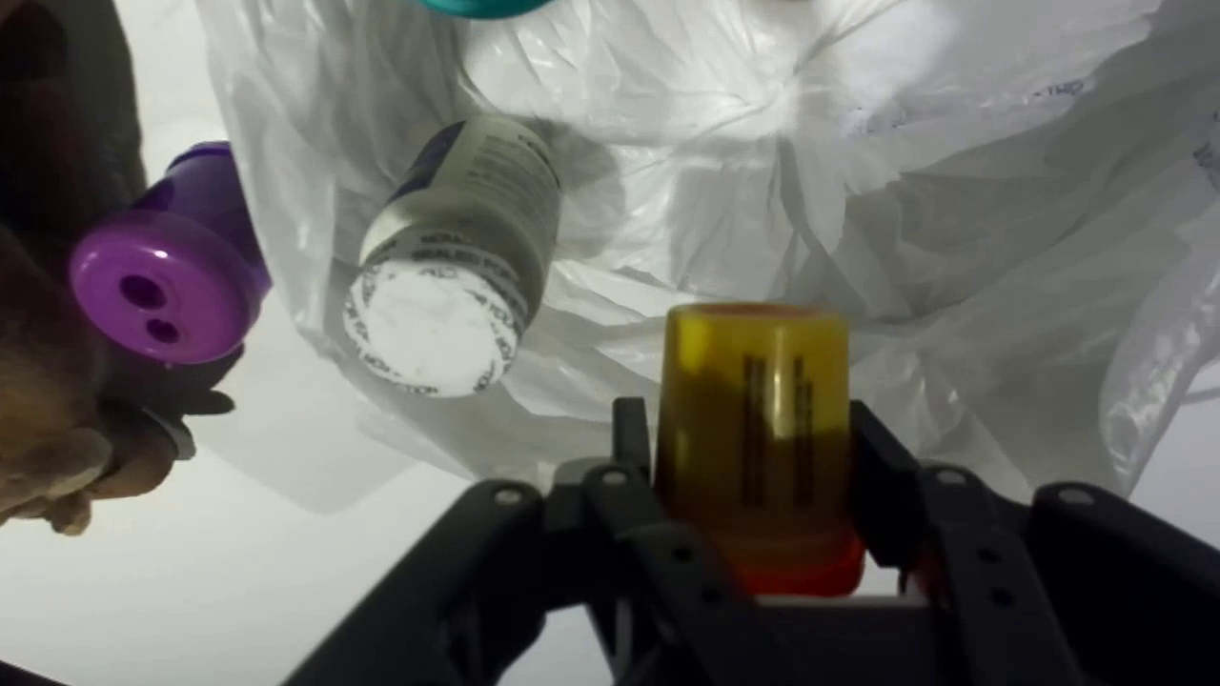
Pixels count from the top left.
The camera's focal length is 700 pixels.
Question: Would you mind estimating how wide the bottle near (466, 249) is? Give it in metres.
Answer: Looks like 0.043m.

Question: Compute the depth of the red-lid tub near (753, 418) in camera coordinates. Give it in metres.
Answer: Estimated at 0.145m.

